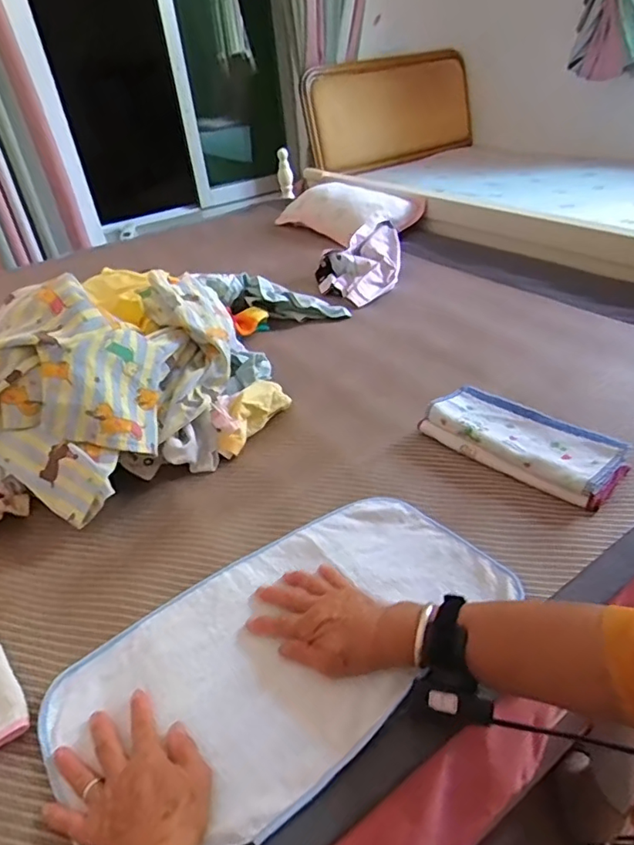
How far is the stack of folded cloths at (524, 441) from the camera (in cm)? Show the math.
Edges: (427, 407), (619, 484)
True span ~ 28.5 cm
Span in the image = sqrt((619 - 427)**2 + (484 - 407)**2) = 207 px
Focal length ~ 540 px
Depth = focal length * true span / span in the image = 540 * 28.5 / 207 = 74.3 cm
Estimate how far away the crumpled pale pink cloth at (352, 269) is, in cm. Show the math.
Edges: (364, 224), (364, 306)
True span ~ 19.6 cm
Span in the image = 306 - 224 = 82 px
Depth = focal length * true span / span in the image = 540 * 19.6 / 82 = 129.1 cm
